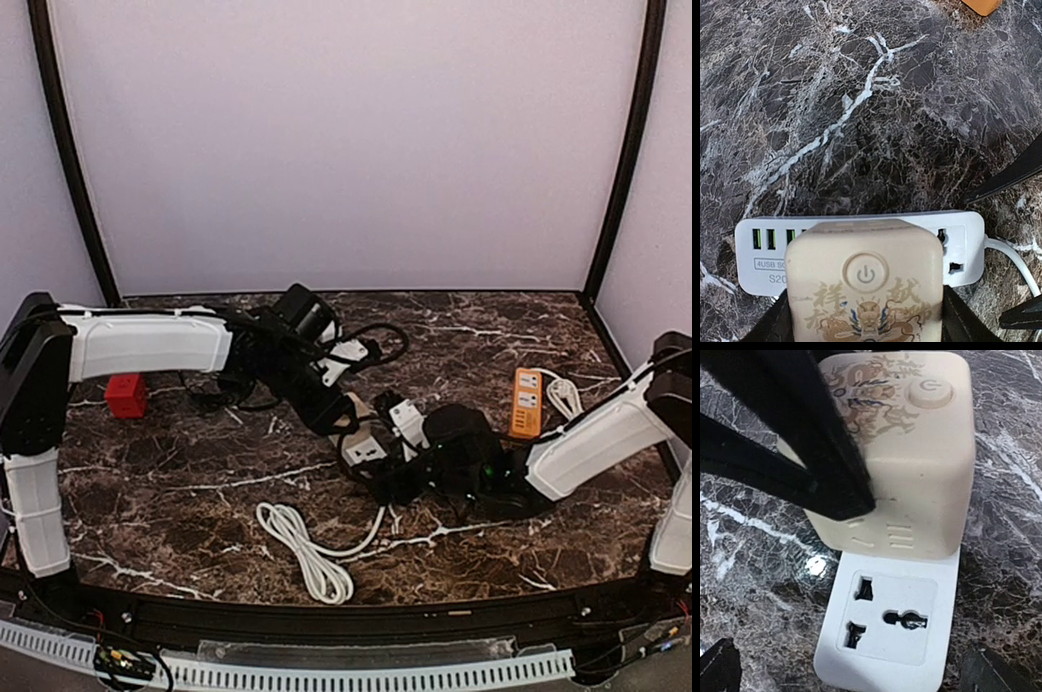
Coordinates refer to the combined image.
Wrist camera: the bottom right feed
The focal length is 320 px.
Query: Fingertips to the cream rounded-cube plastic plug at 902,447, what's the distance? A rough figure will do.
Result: approx. 7 cm
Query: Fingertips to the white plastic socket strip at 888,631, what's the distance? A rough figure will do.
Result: approx. 2 cm
